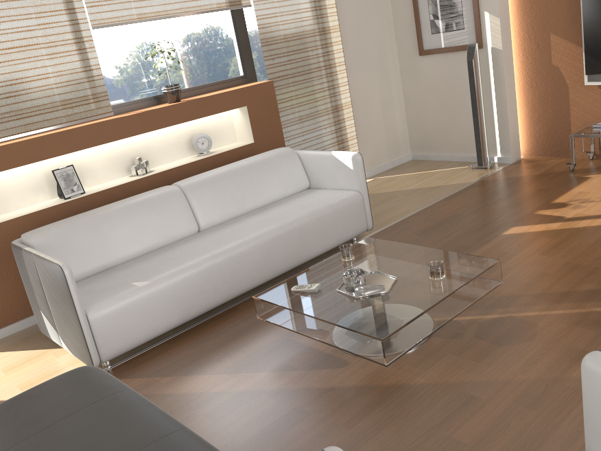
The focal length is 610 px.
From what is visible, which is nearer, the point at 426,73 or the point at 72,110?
the point at 72,110

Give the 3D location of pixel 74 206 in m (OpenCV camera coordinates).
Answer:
(-1.58, -0.13, 4.27)

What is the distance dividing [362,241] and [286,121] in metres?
2.20

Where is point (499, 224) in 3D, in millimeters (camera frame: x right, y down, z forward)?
(1419, -5, 4332)

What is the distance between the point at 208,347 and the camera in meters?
3.38

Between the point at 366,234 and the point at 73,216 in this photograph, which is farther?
the point at 366,234

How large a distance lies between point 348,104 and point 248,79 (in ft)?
3.56

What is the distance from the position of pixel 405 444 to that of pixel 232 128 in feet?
11.8

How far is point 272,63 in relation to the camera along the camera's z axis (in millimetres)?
5342

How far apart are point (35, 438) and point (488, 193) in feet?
13.0

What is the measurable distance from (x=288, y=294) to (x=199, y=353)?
635 millimetres

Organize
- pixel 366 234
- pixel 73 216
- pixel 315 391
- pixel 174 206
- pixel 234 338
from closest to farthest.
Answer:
pixel 315 391 → pixel 234 338 → pixel 73 216 → pixel 174 206 → pixel 366 234

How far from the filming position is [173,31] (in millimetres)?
4983

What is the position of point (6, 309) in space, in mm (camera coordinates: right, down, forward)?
(-1943, 557, 4055)

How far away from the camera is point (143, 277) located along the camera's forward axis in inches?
138

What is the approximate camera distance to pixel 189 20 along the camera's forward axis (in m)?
5.06

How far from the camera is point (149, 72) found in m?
4.89

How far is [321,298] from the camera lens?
118 inches

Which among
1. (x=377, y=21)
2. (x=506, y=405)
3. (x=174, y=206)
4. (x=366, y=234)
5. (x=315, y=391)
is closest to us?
(x=506, y=405)

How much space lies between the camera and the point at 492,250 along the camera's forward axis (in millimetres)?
3910

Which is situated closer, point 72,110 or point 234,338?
point 234,338

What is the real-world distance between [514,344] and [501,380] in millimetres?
305

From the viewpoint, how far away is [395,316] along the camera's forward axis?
2.67m
